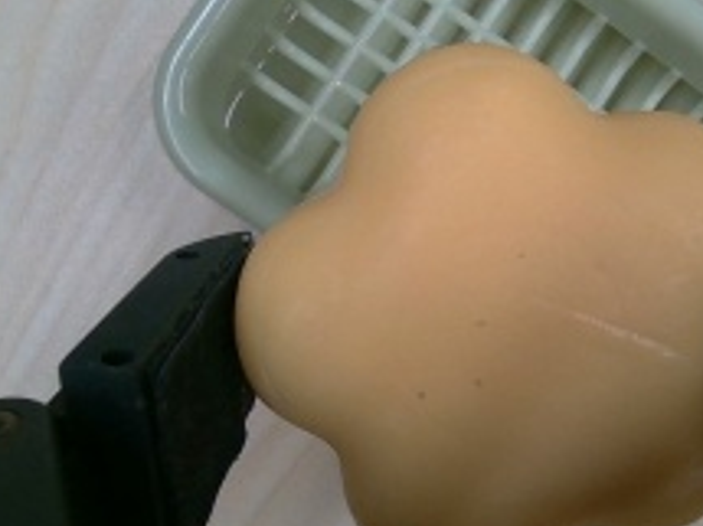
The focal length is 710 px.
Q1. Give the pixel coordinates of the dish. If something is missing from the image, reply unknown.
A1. column 243, row 47

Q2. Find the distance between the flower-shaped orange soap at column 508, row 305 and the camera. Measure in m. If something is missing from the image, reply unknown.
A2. 0.076 meters.

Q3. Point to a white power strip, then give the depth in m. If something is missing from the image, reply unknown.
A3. unknown

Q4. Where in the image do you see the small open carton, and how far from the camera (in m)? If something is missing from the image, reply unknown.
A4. unknown

